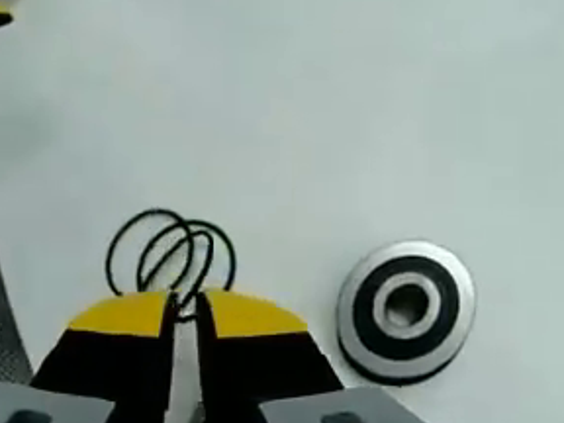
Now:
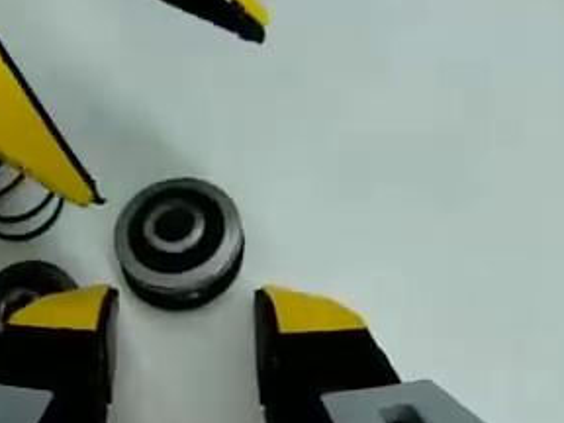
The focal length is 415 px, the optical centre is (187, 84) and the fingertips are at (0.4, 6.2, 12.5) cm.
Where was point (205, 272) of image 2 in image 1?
[443, 355]
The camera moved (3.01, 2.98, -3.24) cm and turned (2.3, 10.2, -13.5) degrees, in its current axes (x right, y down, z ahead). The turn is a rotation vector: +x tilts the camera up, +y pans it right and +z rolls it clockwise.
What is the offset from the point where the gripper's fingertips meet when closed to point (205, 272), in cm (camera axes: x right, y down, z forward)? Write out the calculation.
Same point in image 1: (443, 355)
Lens distortion: too large to triangulate
Depth ≈ 11.4 cm
Right of the camera ≈ 0.5 cm
Down from the camera ≈ 5.6 cm
From the fingertips = (right, down, depth) - fingertips = (0.5, 5.6, 11.4) - (0.4, 6.2, 12.5) = (0.1, -0.6, -1.1) cm
Would closing now pinch that exact spot? yes
